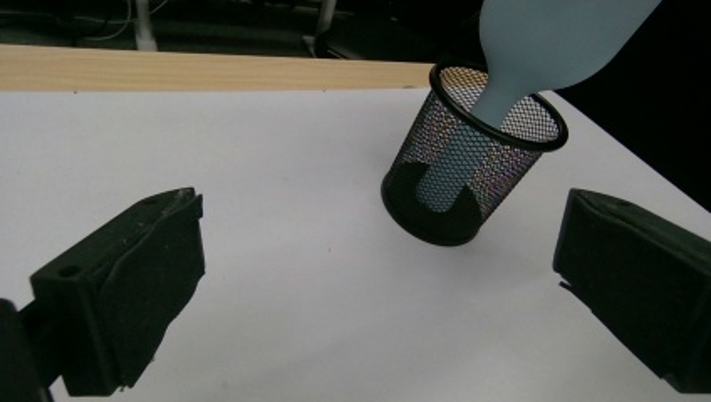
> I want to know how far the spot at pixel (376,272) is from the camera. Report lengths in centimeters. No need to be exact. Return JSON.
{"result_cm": 23}
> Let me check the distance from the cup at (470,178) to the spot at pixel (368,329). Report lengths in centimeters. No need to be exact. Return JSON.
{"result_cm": 11}
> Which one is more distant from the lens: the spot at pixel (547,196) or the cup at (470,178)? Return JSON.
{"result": "spot at pixel (547,196)"}
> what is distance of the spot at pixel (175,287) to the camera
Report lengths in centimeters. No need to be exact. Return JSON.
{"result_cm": 8}
